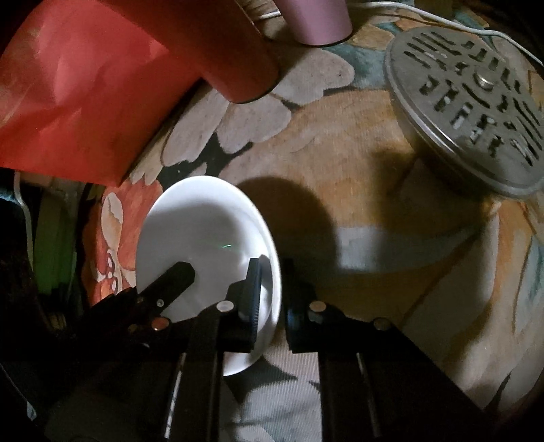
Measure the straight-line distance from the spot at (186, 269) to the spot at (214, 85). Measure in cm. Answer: 15.4
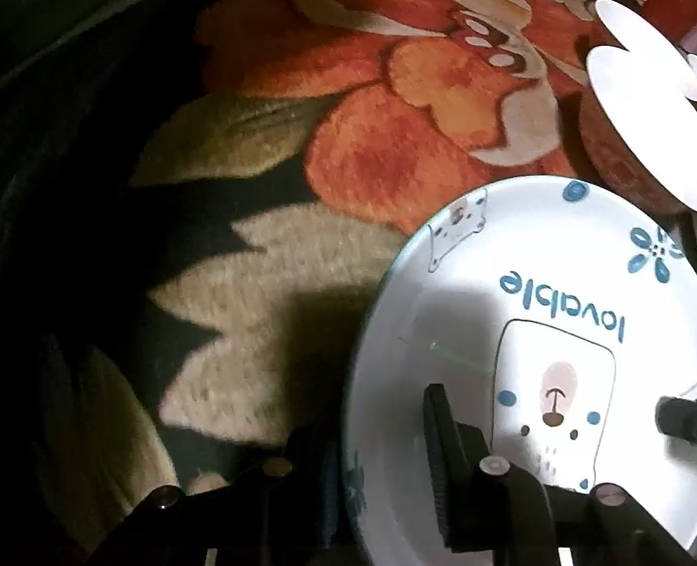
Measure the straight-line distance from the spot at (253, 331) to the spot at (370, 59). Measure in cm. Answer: 15.7
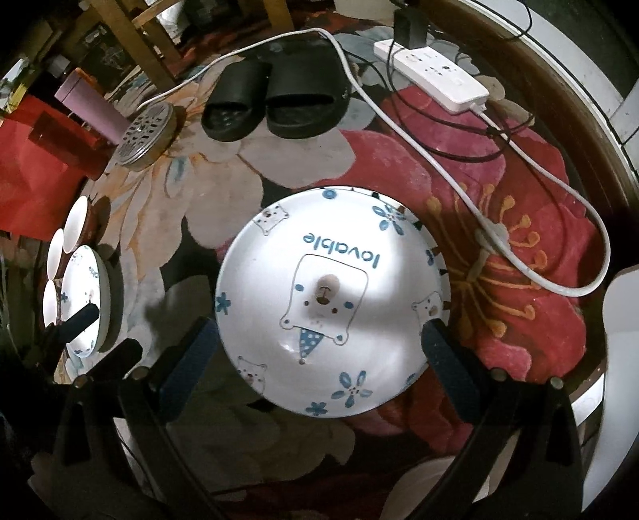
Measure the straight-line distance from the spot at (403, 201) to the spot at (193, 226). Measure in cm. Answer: 24.3
